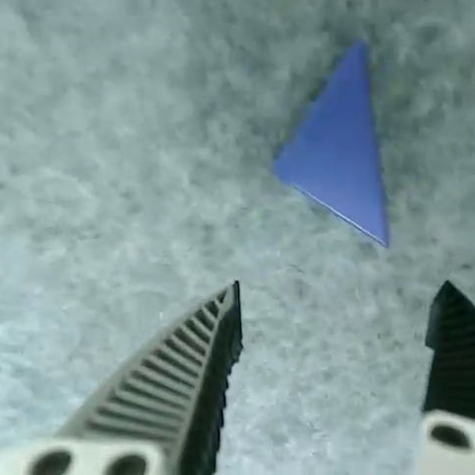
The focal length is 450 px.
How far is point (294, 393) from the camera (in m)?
0.200
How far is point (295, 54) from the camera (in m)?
0.153
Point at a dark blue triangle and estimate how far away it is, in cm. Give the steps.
Location: (339, 148)
Edges: (277, 156), (376, 143)
Apparent size = √((376 − 277)² + (156 − 143)²) = 100 px
Real size ≈ 3.5 cm
Distance = focal length × real size ÷ apparent size = 450 × 3.5 ÷ 100 = 15.8 cm
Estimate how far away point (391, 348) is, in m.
0.191
